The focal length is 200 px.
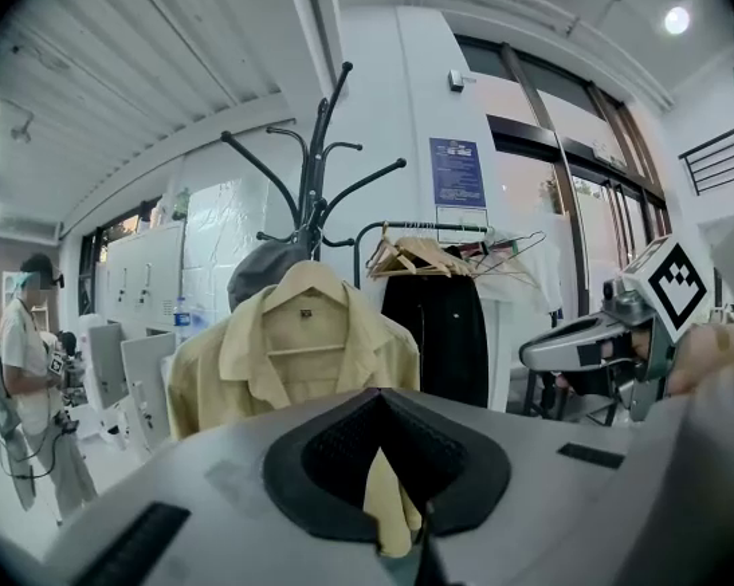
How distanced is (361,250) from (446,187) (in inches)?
23.42

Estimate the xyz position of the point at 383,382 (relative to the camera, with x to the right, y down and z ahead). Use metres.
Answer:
(0.027, 0.157, 0.335)

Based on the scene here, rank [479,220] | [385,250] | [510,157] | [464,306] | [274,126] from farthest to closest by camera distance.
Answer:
1. [510,157]
2. [274,126]
3. [479,220]
4. [385,250]
5. [464,306]

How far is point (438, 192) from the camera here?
1009mm

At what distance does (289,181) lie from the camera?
1083 mm

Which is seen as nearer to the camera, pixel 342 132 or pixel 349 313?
pixel 349 313

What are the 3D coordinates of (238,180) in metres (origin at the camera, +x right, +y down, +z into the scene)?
(-0.489, -0.423, 0.636)

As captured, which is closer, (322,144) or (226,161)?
(322,144)

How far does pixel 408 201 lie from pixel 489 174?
53.3 centimetres

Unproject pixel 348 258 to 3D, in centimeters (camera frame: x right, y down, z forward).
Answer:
(-9.8, -18.2, 104.2)

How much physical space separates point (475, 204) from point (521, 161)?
1.047 meters

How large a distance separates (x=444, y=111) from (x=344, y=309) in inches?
58.73

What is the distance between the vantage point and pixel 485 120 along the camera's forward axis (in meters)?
0.988

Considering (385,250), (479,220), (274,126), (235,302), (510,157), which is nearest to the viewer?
(235,302)

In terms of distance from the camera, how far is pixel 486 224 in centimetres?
97.7

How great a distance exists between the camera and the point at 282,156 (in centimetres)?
109.5

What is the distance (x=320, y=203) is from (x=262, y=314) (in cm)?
19.1

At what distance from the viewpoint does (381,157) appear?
3.453ft

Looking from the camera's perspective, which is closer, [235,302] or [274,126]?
[235,302]

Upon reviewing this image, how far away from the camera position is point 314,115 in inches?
40.00

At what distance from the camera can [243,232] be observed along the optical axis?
0.630 metres

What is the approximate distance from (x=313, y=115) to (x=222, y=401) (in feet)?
4.922

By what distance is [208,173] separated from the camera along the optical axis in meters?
1.140
